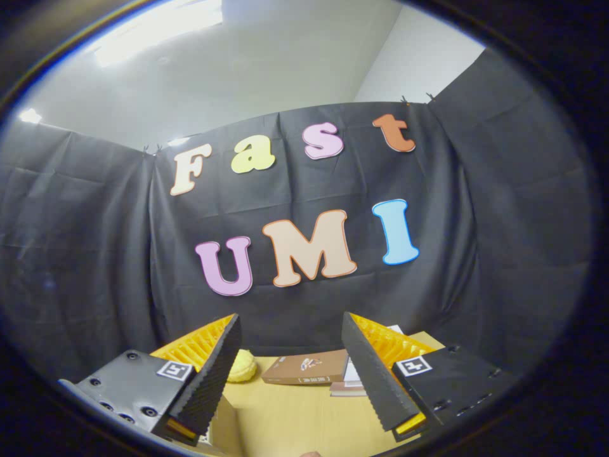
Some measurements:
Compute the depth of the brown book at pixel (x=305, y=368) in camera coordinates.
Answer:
Roughly 52.4 cm
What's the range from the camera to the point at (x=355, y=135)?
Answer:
Roughly 100.4 cm
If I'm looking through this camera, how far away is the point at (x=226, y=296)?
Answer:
Roughly 94.2 cm
